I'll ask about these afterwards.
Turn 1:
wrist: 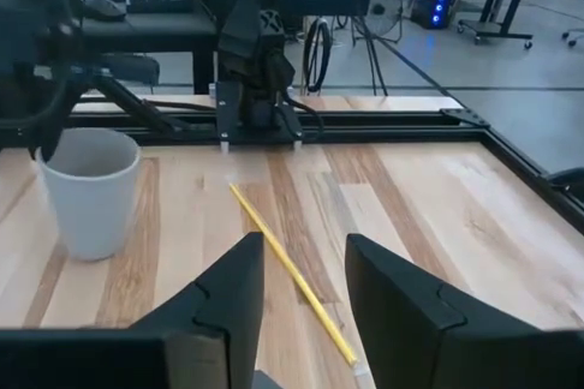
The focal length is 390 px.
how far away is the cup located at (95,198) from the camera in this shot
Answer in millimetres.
342
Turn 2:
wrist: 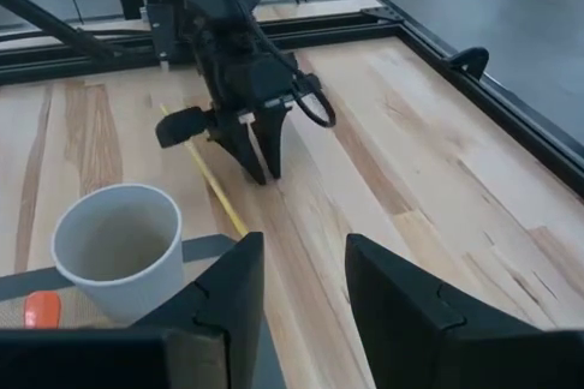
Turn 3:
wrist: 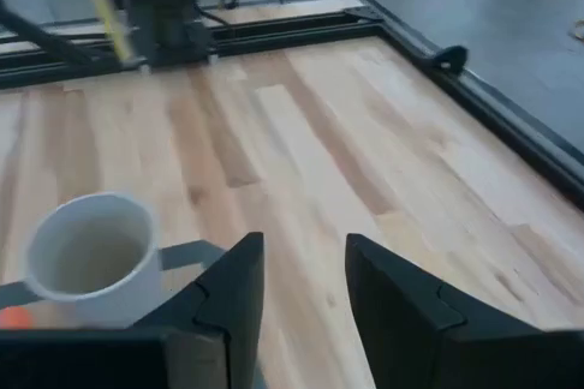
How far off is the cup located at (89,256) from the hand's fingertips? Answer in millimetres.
235
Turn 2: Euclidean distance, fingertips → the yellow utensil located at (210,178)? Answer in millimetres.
339
